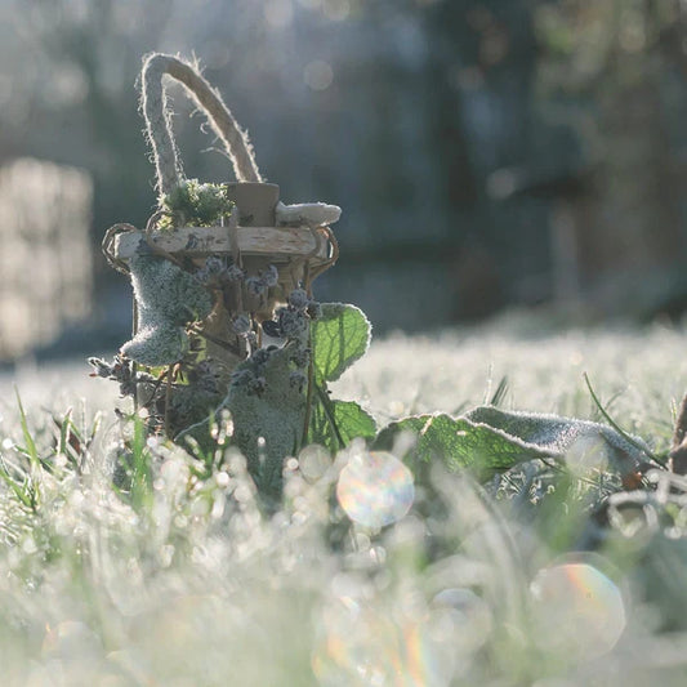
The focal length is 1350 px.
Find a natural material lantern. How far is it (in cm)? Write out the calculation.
Pixel: (209, 263)
Edge pixels: (188, 425), (219, 96)
Apparent span = √((219 − 188)² + (425 − 96)²) = 330 px
True span ≈ 17.2 cm
Depth = focal length × true span ÷ apparent span = 1350 × 17.2 ÷ 330 = 70.4 cm
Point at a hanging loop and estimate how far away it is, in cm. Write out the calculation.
Pixel: (206, 105)
Edge pixels: (143, 63), (239, 181)
Apparent span = √((239 − 143)² + (181 − 63)²) = 152 px
True span ≈ 8.1 cm
Depth = focal length × true span ÷ apparent span = 1350 × 8.1 ÷ 152 = 71.9 cm
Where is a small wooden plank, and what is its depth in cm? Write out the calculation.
Pixel: (222, 242)
Edge pixels: (114, 242), (328, 242)
Apparent span = 328 − 114 = 214 px
True span ≈ 10.9 cm
Depth = focal length × true span ÷ apparent span = 1350 × 10.9 ÷ 214 = 68.8 cm
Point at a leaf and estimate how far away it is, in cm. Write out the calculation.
Pixel: (504, 440)
Edge pixels: (378, 437), (641, 442)
Apparent span = √((641 − 378)² + (442 − 437)²) = 263 px
True span ≈ 12.8 cm
Depth = focal length × true span ÷ apparent span = 1350 × 12.8 ÷ 263 = 65.7 cm
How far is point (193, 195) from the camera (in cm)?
69.7
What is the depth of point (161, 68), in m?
0.720
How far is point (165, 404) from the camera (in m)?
0.695
